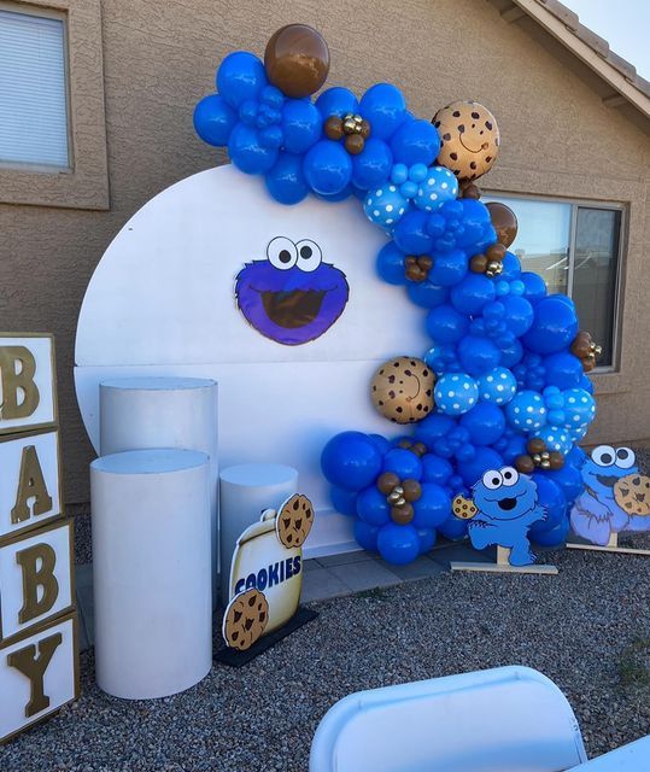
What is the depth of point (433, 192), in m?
3.637
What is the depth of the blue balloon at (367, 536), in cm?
392.6
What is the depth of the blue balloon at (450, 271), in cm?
380.5
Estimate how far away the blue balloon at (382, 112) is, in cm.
361.3
